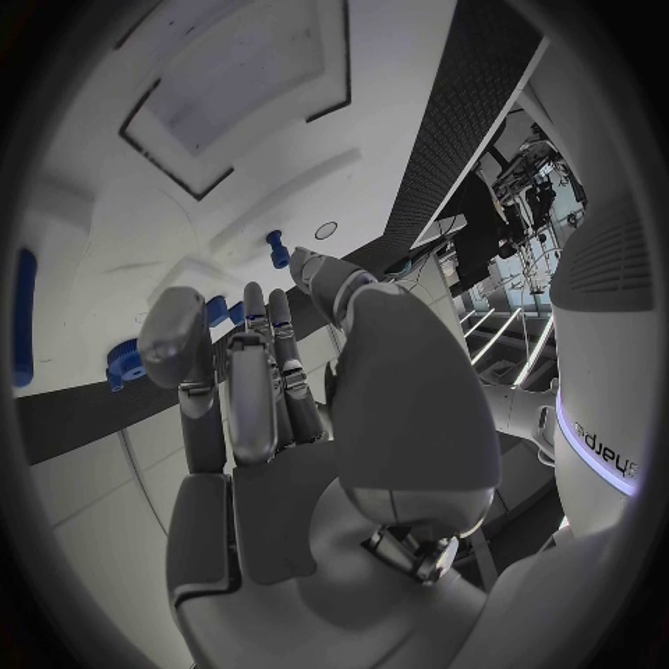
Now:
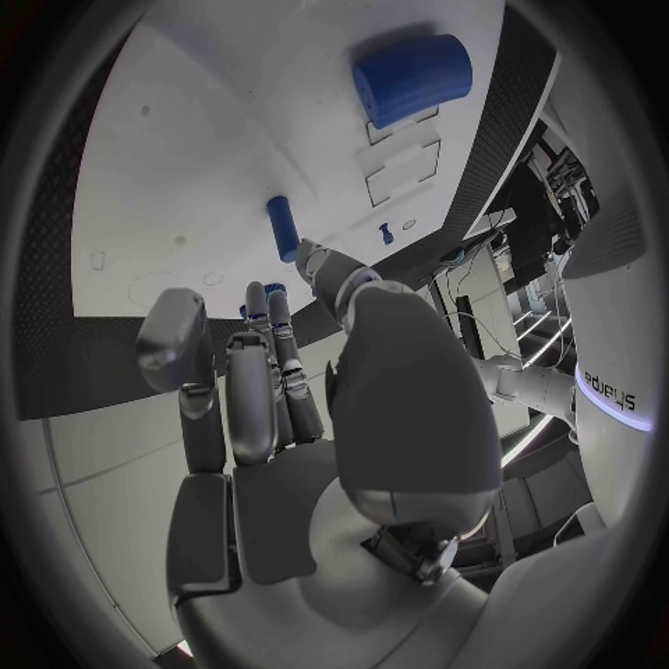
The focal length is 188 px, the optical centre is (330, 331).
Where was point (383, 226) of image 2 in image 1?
[274, 238]
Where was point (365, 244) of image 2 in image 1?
[256, 269]
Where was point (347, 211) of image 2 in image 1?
[180, 222]
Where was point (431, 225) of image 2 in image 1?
[366, 232]
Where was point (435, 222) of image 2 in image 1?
[372, 227]
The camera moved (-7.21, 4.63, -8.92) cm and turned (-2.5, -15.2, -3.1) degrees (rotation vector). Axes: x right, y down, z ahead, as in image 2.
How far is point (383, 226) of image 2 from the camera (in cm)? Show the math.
In image 1: (274, 238)
Lens distortion: too large to triangulate
Estimated depth ≈ 22.1 cm
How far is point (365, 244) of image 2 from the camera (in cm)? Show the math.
In image 1: (256, 269)
Lens distortion: too large to triangulate
Estimated depth ≈ 25.9 cm
